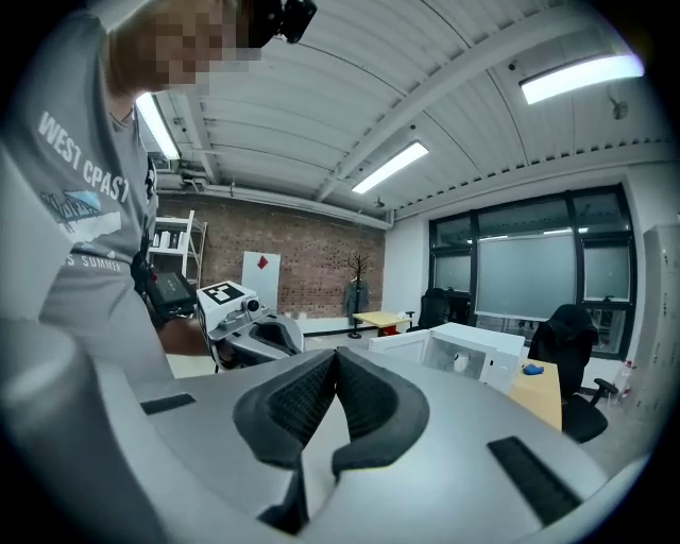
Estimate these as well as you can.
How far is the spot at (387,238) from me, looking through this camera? 408 centimetres
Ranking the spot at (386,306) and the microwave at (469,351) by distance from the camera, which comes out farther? The spot at (386,306)
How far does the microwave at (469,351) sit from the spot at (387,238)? 372 centimetres
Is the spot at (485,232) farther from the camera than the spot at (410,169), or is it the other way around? The spot at (485,232)
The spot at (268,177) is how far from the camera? 222 centimetres
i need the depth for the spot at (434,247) 323 centimetres
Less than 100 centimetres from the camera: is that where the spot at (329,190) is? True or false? False
